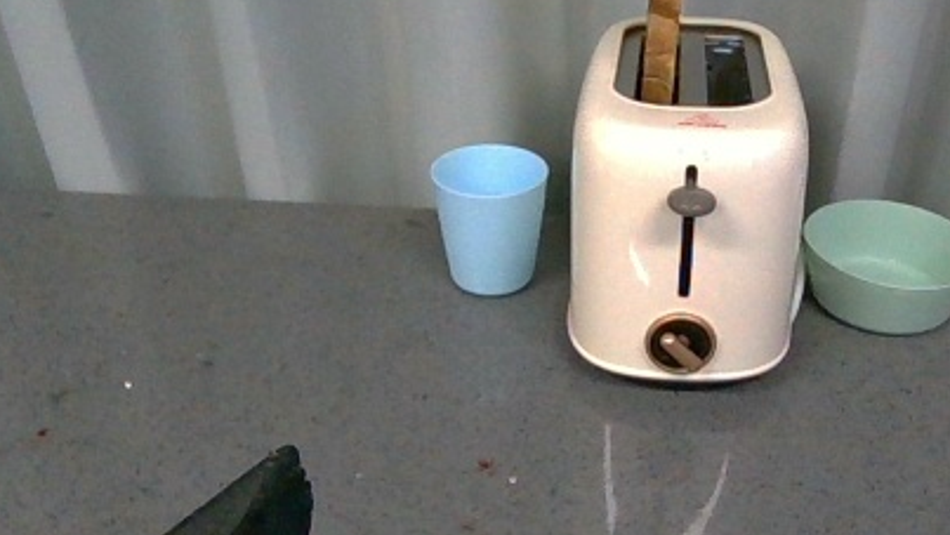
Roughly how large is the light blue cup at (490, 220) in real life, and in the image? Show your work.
Real size ~ 10.6 cm
Edge pixels: (490, 144), (490, 293)
Size in the image = 293 - 144 = 149 px
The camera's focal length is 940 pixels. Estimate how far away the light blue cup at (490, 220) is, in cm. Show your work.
Depth = focal length * real size / size in the image = 940 * 10.6 / 149 = 66.9 cm
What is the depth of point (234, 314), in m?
0.621
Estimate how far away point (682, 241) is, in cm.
49.2
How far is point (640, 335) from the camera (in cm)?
53.2
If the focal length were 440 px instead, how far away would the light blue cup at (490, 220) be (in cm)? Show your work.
Depth = focal length * real size / size in the image = 440 * 10.6 / 149 = 31.3 cm
